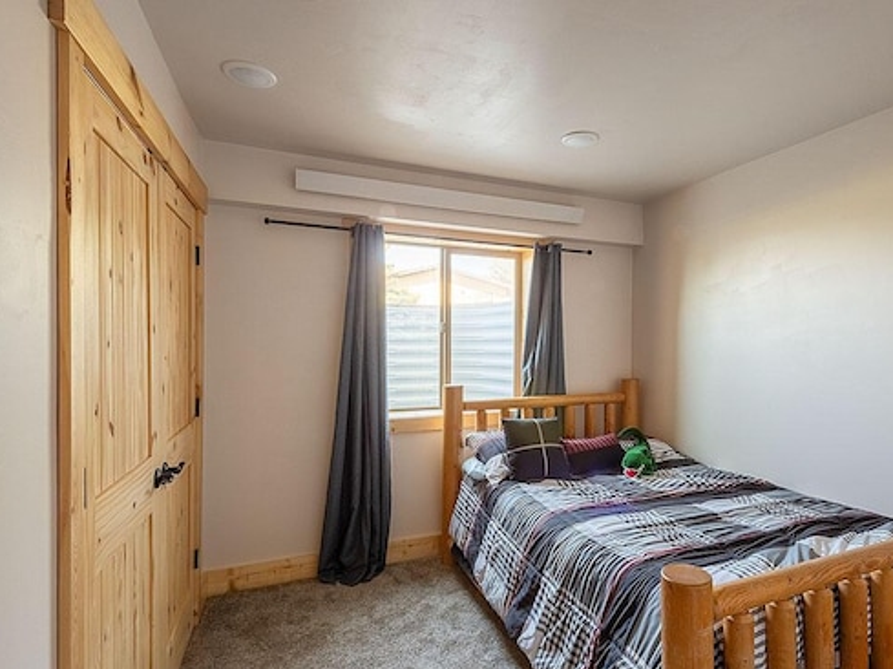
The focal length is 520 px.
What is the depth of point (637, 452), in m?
3.010
